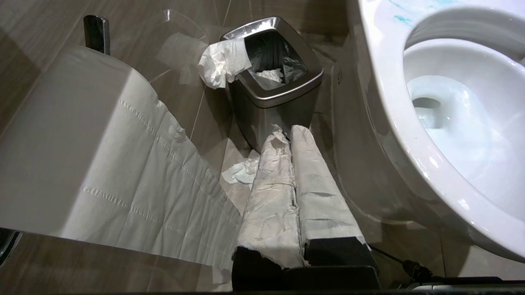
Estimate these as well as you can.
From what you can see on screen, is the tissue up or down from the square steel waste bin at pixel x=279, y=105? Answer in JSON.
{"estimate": "up"}
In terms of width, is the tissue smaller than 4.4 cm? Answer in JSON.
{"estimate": false}
